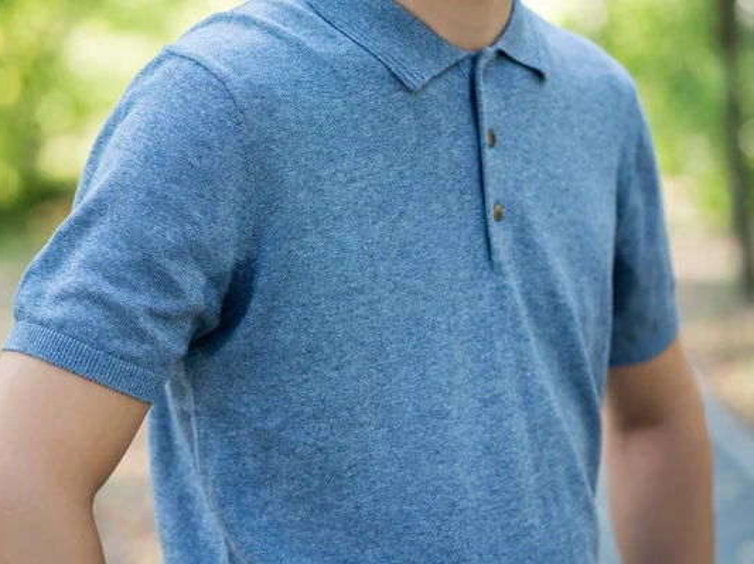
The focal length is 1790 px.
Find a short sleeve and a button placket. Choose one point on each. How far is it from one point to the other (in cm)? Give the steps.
Short sleeve: at (143, 236), depth ≈ 118.0 cm
Button placket: at (488, 161), depth ≈ 135.6 cm
Gap across the image ≈ 25.1 cm
Depth gap = 135.6 - 118.0 = 17.6 cm
Distance = √(gap across the image² + depth gap²) = √(25.1² + 17.6²) = 30.7 cm
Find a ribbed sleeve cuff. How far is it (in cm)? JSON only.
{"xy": [84, 361], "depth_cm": 117.1}
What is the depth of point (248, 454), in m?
1.279
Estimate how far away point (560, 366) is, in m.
1.418
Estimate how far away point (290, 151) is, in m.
1.240
